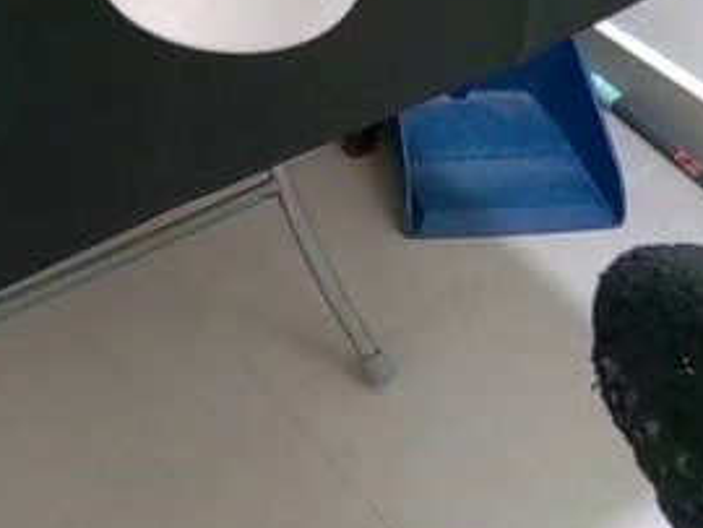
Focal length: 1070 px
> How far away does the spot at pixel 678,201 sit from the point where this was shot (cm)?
Around 128.9 cm.
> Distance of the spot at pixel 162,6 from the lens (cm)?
I'd say 21.7 cm.
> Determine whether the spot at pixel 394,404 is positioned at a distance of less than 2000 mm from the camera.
Yes.
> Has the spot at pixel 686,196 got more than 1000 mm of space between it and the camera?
Yes.
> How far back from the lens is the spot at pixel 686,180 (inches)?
It's roughly 51.8 in from the lens.
